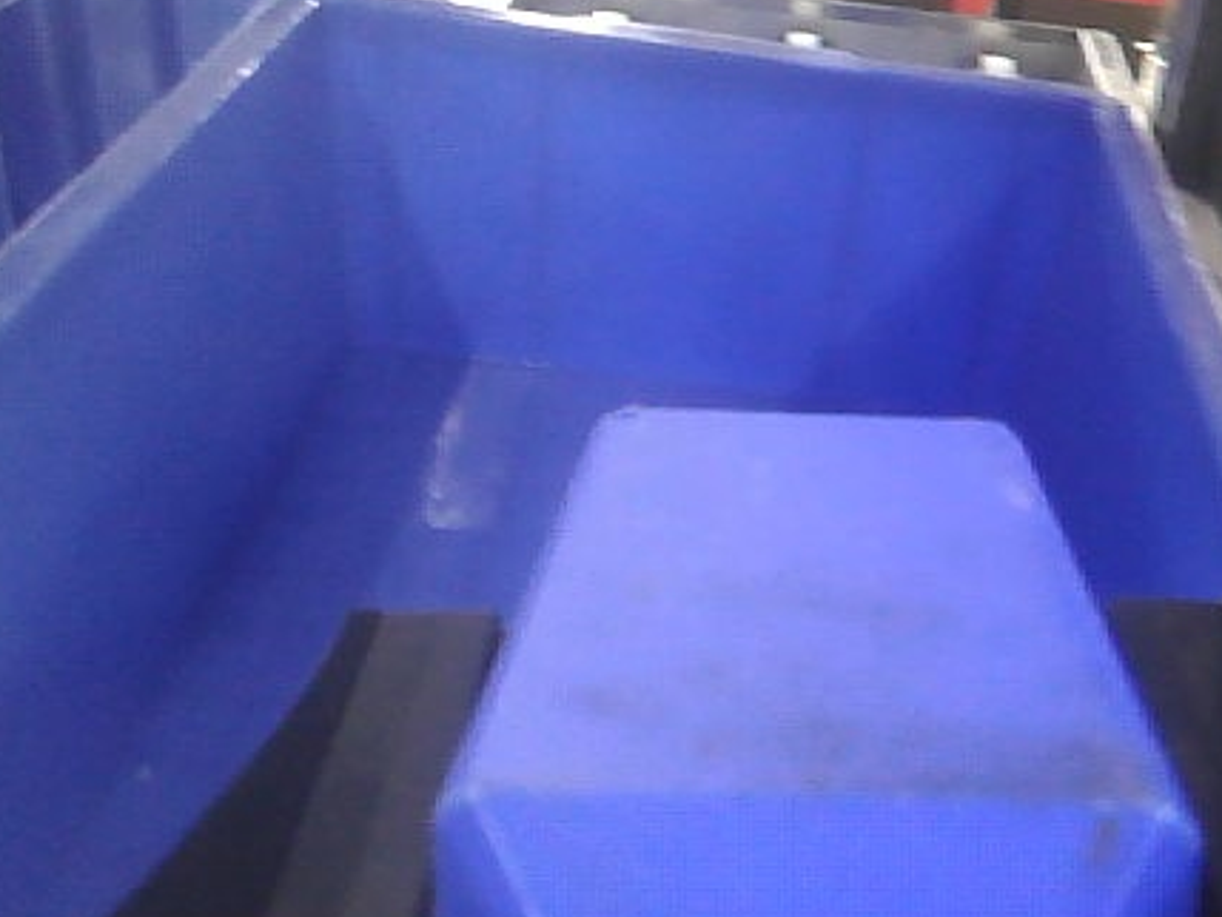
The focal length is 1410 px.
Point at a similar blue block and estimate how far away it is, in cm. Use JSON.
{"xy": [810, 776], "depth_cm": 7.7}
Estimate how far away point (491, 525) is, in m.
0.584
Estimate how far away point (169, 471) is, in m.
0.473
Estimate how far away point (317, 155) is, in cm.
61.4
